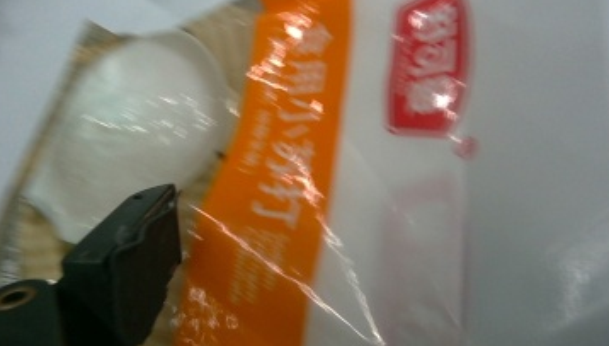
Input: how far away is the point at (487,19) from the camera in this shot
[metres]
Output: about 0.143 metres
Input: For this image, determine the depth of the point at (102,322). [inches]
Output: about 2.4 inches
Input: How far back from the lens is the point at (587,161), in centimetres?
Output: about 11.3 centimetres
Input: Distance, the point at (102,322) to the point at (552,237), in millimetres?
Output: about 116 millimetres
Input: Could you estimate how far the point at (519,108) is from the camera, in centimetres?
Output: about 12.7 centimetres
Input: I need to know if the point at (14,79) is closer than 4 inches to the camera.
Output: no
